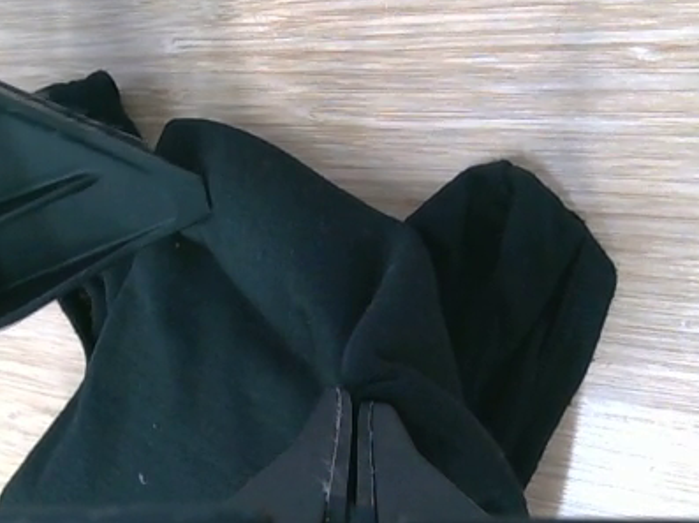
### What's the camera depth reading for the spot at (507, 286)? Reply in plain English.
It's 197 mm away.

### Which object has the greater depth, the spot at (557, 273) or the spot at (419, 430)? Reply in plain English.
Probably the spot at (557, 273).

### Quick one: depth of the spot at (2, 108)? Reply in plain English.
The depth is 170 mm.

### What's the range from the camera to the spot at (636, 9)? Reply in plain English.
The spot at (636, 9) sits about 187 mm away.

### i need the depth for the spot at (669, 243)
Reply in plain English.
It's 189 mm away.

